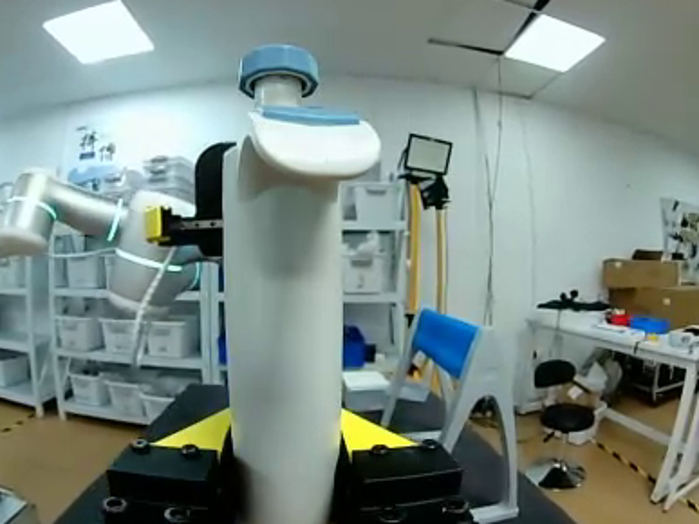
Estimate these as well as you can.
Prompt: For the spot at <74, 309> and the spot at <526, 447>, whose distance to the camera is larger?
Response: The spot at <74, 309>.

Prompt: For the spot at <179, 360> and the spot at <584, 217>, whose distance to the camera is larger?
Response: The spot at <584, 217>.

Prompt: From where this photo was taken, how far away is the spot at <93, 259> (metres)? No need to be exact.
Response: 2.1 metres.

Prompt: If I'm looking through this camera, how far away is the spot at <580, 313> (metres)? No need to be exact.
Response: 2.1 metres.

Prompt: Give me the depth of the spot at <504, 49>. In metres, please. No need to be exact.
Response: 2.3 metres.

